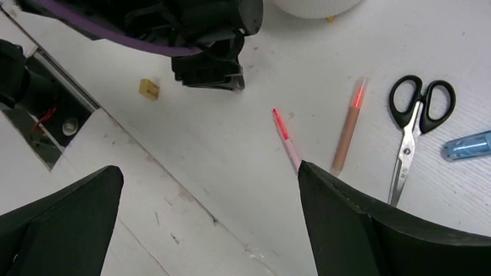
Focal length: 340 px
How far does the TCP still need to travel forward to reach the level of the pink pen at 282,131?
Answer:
17.8 cm
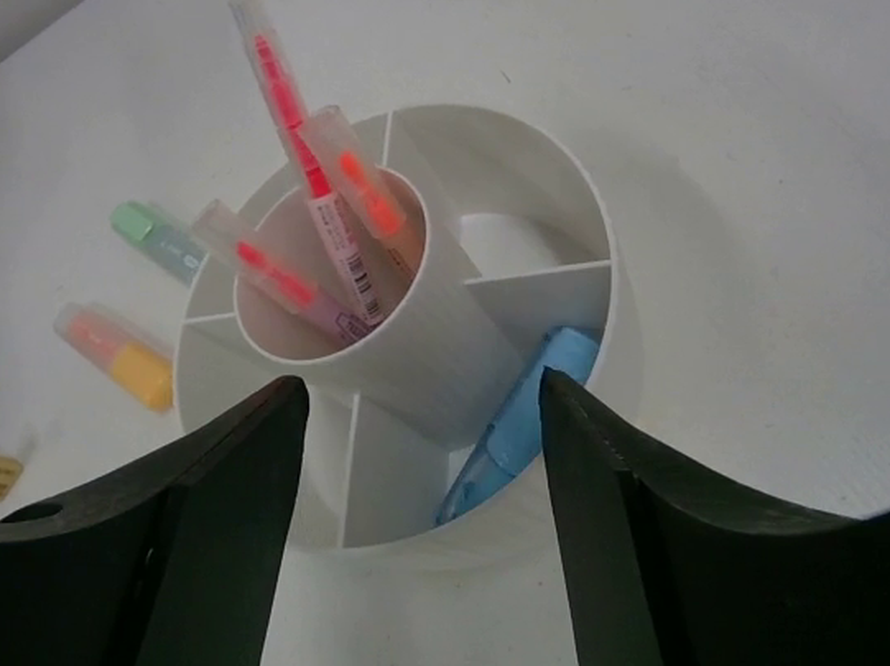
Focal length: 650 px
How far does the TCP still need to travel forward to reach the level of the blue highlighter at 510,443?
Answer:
1.6 cm
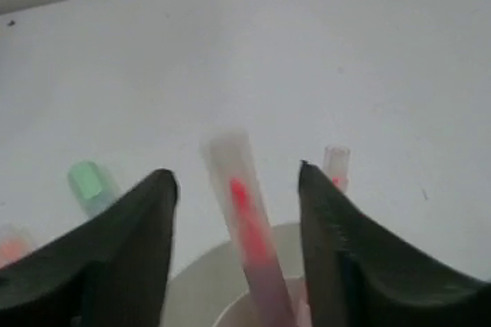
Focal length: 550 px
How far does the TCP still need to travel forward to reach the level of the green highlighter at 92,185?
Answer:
13.1 cm
